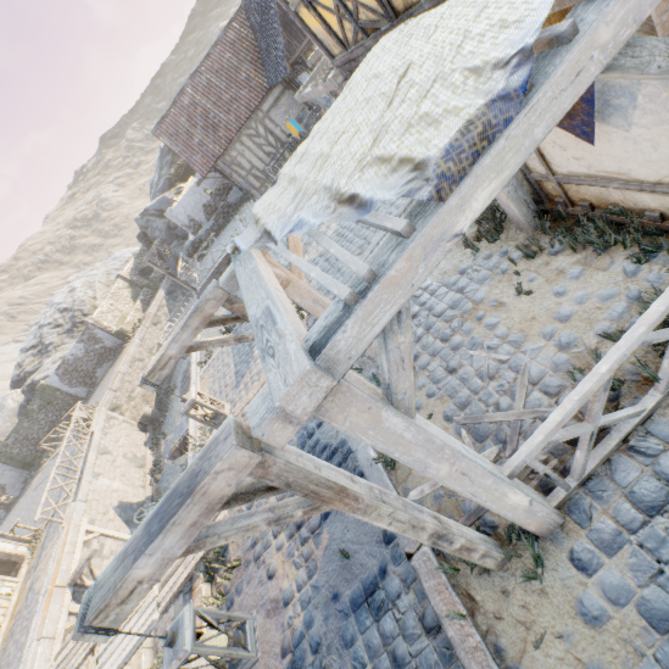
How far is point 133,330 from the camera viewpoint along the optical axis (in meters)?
31.5

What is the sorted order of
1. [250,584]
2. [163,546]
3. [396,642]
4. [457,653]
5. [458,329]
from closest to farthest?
[163,546], [457,653], [396,642], [458,329], [250,584]

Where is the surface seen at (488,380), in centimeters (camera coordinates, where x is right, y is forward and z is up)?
(187, 468, -56)

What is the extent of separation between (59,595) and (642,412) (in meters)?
16.6

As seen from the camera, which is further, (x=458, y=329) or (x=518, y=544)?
(x=458, y=329)

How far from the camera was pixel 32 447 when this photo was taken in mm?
31477

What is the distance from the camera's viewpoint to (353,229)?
10.1 metres

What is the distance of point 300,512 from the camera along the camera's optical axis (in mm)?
2519

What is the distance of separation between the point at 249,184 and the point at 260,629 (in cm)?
1934

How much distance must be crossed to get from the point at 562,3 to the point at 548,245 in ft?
11.9

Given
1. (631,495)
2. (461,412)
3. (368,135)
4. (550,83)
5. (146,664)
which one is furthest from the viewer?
(146,664)

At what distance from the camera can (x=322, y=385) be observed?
1.89m

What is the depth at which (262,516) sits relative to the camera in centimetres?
247

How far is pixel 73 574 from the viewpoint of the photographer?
43.2 feet

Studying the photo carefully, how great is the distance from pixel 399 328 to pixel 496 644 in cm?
310

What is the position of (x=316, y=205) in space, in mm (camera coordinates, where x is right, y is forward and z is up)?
(-126, 2784, 926)

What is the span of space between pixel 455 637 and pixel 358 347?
3.22 meters

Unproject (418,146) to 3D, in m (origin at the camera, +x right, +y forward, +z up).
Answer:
(0.44, 1.98, 0.97)

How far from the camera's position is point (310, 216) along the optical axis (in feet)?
8.93

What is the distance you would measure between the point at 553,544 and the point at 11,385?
46565 millimetres

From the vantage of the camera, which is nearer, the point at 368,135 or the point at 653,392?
the point at 368,135

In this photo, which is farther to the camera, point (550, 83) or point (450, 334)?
point (450, 334)

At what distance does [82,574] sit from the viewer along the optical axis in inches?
523
